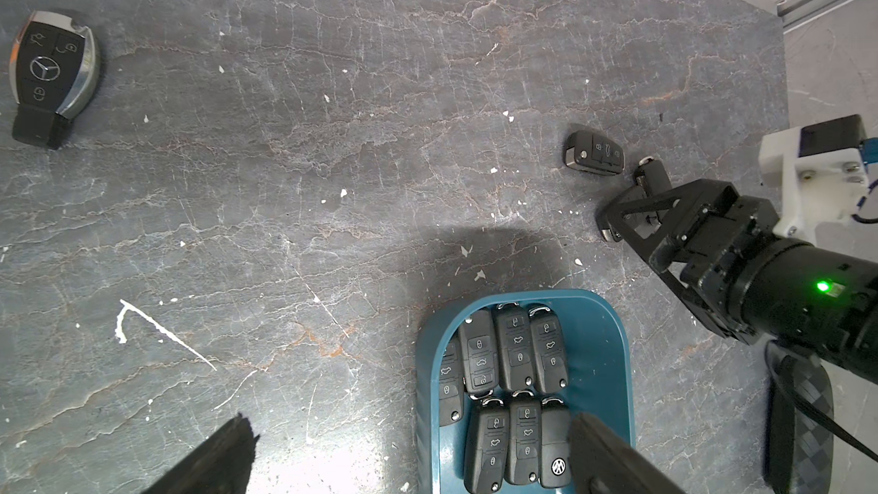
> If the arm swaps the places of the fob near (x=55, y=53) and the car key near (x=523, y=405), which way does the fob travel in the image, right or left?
right
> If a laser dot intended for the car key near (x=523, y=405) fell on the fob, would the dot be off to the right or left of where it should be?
left
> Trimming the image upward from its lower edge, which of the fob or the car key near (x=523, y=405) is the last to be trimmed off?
the fob
